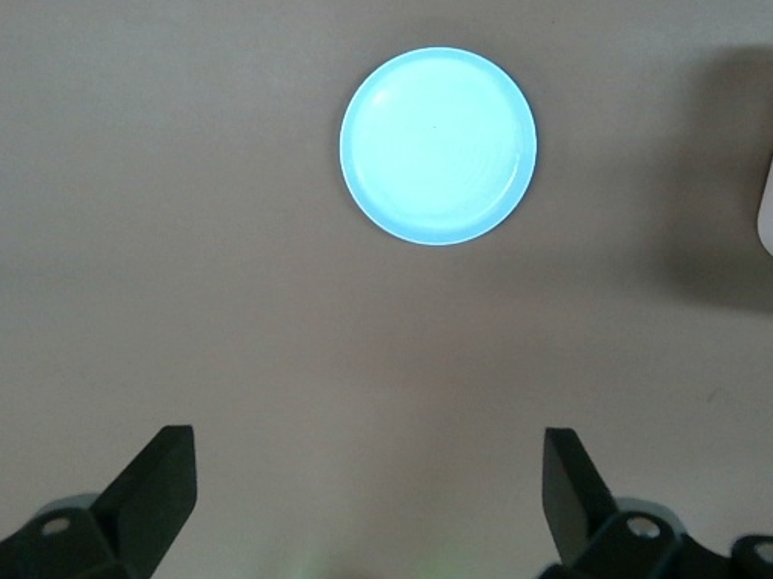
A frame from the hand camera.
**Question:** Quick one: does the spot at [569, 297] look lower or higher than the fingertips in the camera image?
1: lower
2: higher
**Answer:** 2: higher

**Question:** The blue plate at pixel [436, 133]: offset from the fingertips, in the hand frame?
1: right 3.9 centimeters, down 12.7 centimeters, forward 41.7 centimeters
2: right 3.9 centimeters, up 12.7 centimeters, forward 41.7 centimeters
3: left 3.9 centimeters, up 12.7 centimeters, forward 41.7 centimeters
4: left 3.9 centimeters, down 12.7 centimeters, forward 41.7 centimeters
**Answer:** 2: right 3.9 centimeters, up 12.7 centimeters, forward 41.7 centimeters

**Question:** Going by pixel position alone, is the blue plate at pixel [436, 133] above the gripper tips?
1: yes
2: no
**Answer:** 1: yes

